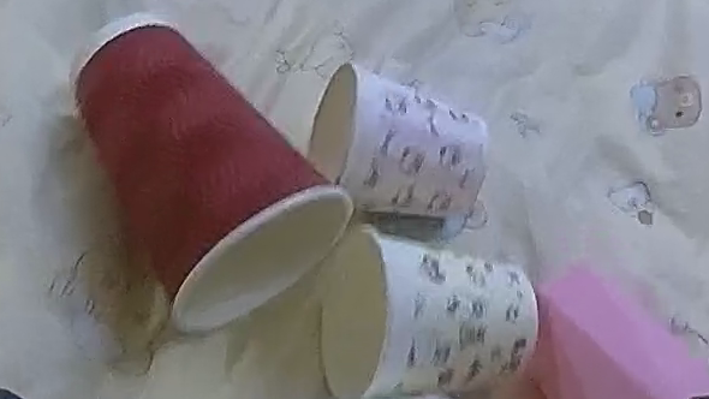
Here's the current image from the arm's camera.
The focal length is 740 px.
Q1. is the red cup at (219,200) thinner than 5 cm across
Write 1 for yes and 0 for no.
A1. 0

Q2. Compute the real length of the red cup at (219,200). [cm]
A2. 13.5

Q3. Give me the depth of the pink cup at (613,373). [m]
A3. 0.266

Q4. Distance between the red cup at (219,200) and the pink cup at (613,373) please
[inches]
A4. 6.5

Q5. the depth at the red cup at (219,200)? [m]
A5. 0.272

